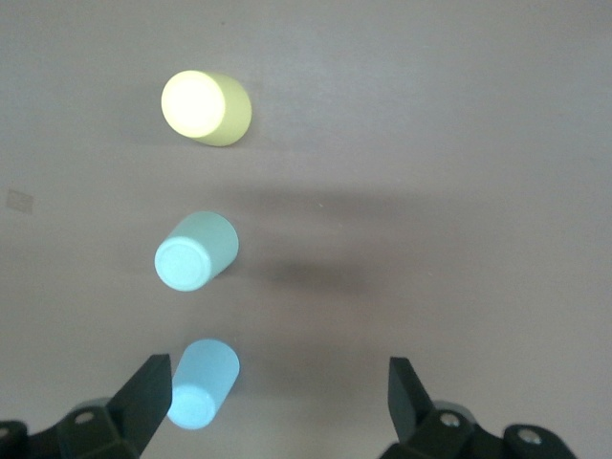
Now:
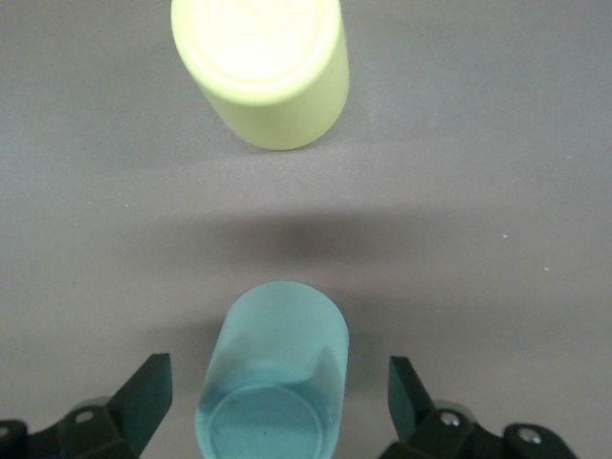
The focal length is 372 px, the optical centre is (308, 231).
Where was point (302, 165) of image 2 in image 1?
[224, 155]
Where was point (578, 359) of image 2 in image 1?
[350, 273]
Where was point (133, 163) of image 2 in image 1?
[139, 140]
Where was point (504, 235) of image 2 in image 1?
[320, 205]
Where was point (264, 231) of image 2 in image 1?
[201, 185]
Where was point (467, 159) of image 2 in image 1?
[305, 165]
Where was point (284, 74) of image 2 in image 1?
[201, 129]
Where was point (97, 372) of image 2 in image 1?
[108, 244]
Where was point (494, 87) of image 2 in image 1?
[322, 131]
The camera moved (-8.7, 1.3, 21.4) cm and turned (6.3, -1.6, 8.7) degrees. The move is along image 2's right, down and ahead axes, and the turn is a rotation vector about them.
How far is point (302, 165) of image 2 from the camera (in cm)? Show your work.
Match in image 1: (224, 155)
Lens distortion: small
Corrected for the turn = (224, 155) rotated by (-6.3, 1.6, -8.7) degrees = (229, 209)
Parallax in x = 229 − 302 = -73 px
Pixels from centre = 229 − 308 = -79 px
Depth = (focal length × move right − pixels from centre × move ahead) ÷ parallax = (372 × (-8.7) − (-79) × 21.4) ÷ (-73) = (-3236.4 − (-1690.6)) ÷ (-73) = -1545.8 ÷ (-73) = 21.2 cm
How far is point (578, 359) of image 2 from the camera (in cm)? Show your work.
Match in image 1: (350, 273)
Lens distortion: small
Corrected for the turn = (350, 273) rotated by (-6.3, 1.6, -8.7) degrees = (371, 307)
Parallax in x = 371 − 578 = -207 px
Pixels from centre = 371 − 308 = 63 px
Depth = (focal length × move right − pixels from centre × move ahead) ÷ parallax = (372 × (-8.7) − 63 × 21.4) ÷ (-207) = (-3236.4 − 1348.2) ÷ (-207) = -4584.6 ÷ (-207) = 22.1 cm
